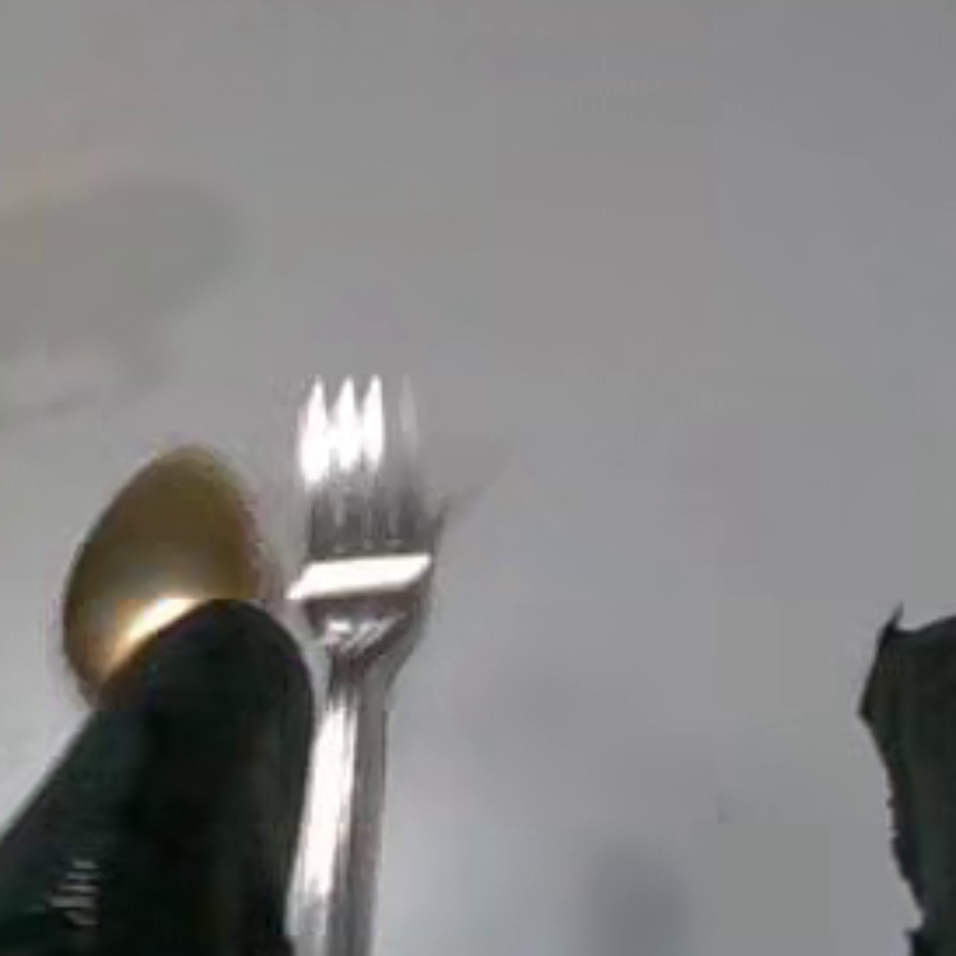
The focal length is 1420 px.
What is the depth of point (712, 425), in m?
0.319
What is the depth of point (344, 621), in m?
0.281
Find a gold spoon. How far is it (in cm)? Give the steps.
Location: (169, 544)
Edge pixels: (60, 614), (250, 508)
Span in pixels = √((250 − 60)² + (614 − 508)²) = 218 px
Actual span ≈ 4.4 cm
Distance from the camera = focal length × actual span ÷ span in pixels = 1420 × 4.4 ÷ 218 = 28.7 cm
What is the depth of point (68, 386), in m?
0.356
